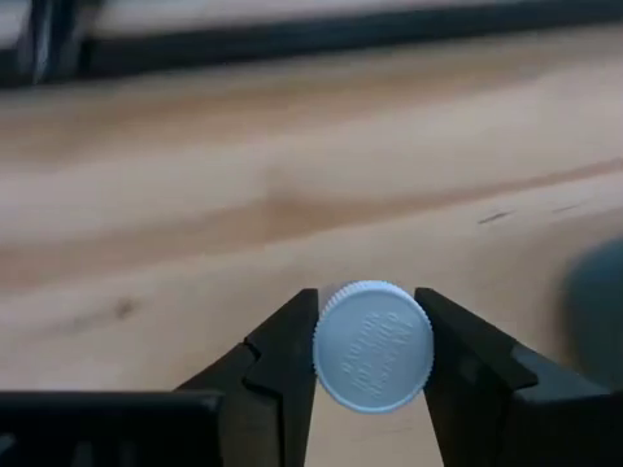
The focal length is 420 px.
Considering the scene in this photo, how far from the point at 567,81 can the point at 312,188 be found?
0.176 metres

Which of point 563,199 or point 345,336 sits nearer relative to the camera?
point 345,336

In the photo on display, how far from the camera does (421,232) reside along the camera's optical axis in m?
0.217

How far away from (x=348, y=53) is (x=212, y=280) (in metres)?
0.140

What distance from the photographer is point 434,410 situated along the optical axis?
0.086 m

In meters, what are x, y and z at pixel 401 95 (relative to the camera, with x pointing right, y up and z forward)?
(0.050, 0.077, 0.231)

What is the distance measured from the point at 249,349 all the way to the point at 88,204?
160 mm

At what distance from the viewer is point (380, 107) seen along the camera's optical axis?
0.747 ft

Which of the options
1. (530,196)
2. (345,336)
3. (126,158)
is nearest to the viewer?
(345,336)

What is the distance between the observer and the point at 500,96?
0.787 feet

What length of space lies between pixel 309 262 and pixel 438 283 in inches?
2.65

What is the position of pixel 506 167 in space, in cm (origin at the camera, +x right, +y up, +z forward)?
(11.0, 3.7, 23.1)

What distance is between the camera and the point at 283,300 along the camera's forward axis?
201 mm

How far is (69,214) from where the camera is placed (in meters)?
0.196

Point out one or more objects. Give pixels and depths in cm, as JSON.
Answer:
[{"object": "white-capped medicine bottle", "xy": [371, 347], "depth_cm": 8.3}]

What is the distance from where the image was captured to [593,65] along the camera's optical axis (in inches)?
10.01

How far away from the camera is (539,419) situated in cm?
5.0

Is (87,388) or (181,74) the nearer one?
(87,388)
